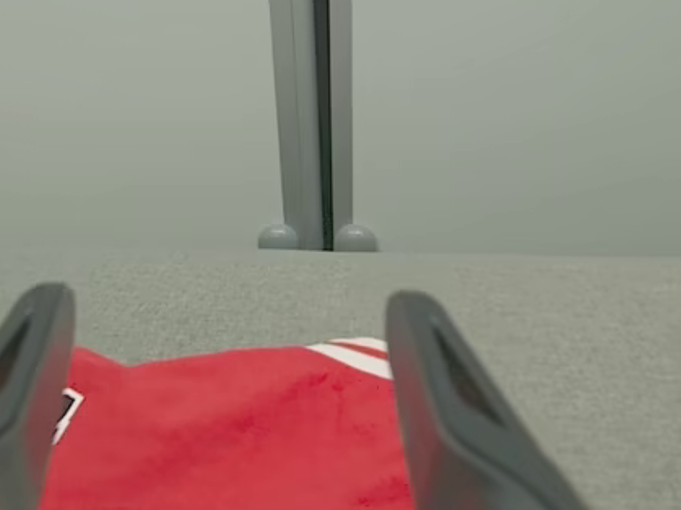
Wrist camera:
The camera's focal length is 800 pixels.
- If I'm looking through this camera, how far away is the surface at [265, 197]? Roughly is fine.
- 72 centimeters.
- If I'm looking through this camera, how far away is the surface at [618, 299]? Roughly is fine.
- 38 centimeters.
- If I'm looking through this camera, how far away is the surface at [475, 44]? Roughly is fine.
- 64 centimeters.
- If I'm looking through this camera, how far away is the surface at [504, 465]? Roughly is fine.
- 8 centimeters.
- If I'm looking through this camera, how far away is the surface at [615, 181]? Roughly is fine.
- 68 centimeters.
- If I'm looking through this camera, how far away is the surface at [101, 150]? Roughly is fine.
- 71 centimeters.
